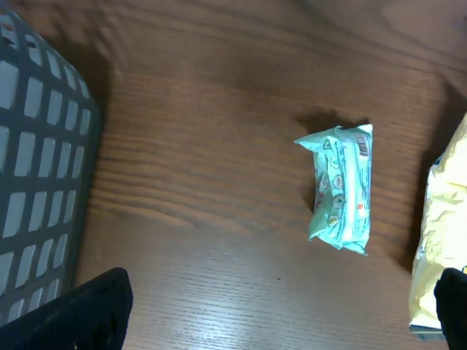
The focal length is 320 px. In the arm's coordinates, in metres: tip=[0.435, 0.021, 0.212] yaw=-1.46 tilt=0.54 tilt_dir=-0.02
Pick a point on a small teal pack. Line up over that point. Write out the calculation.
Small teal pack: pixel (340, 146)
Where the gripper would land: (262, 227)
Gap right in the picture ≈ 0.067 m
Gap up in the picture ≈ 0.075 m
Picture right, in the arm's axes = (cos(yaw), sin(yaw)) = (cos(-1.46), sin(-1.46)) = (0.111, -0.994)
Picture up, in the arm's axes = (-sin(yaw), cos(yaw)) = (0.994, 0.111)
Move = gap right × picture right + gap up × picture up = 0.067 × (0.111, -0.994) + 0.075 × (0.994, 0.111) = (0.082, -0.058) m
Target = tip + move = (0.435, 0.021) + (0.082, -0.058) = (0.517, -0.037) m
Length of the move = √(0.082² + (-0.058)²) = 0.100 m
Lined up already (within 0.02 m)? 0.100 ≥ 0.02, so no
